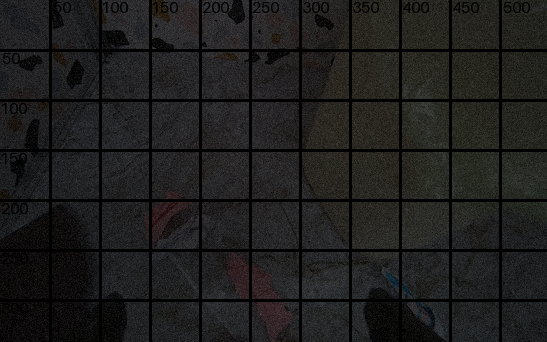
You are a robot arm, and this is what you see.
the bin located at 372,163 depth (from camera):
232 mm
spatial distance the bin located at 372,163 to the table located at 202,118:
283 mm
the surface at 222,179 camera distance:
348 mm
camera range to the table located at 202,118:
405 mm
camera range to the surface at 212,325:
254 mm
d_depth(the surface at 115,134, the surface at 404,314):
274 mm
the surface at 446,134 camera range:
145 mm
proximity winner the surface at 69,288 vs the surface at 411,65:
The surface at 411,65
